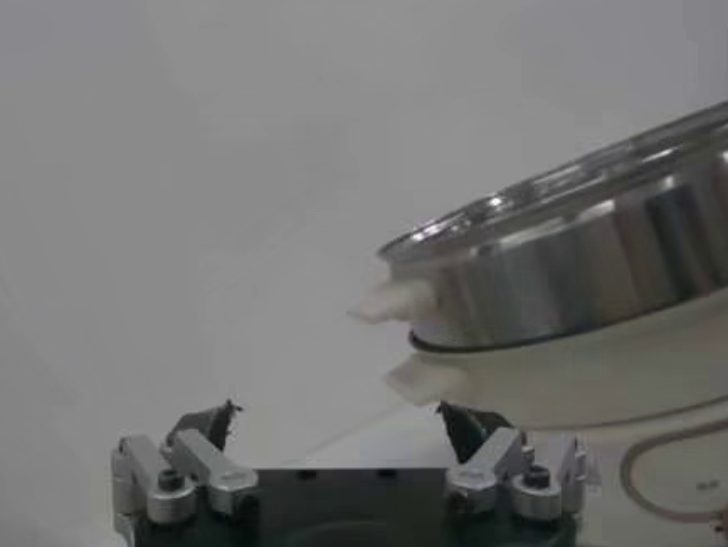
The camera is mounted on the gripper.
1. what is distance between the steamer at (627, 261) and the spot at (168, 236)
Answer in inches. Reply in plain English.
The estimated distance from the spot at (168, 236) to the steamer at (627, 261) is 19.3 inches.
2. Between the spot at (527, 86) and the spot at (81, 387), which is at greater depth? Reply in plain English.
Of the two, the spot at (527, 86) and the spot at (81, 387), the farther is the spot at (527, 86).
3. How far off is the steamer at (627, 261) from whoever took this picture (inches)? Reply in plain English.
Seen from the camera, the steamer at (627, 261) lies at a depth of 11.4 inches.
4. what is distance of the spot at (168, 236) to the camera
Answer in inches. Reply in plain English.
The depth of the spot at (168, 236) is 24.6 inches.
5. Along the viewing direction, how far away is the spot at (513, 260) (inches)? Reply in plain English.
The camera depth at the spot at (513, 260) is 12.1 inches.
